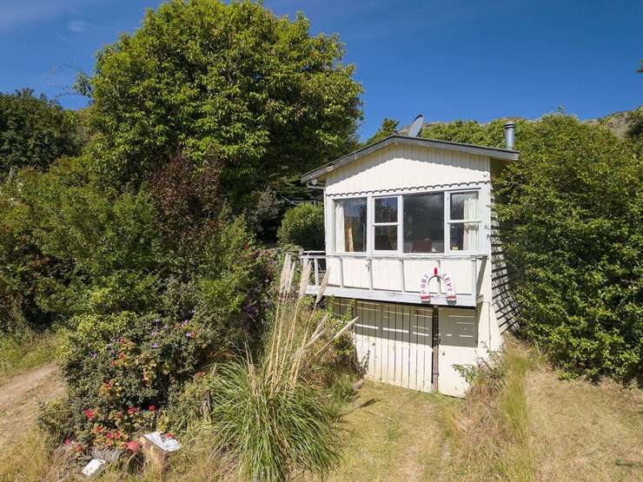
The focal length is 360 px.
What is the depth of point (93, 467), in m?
4.50
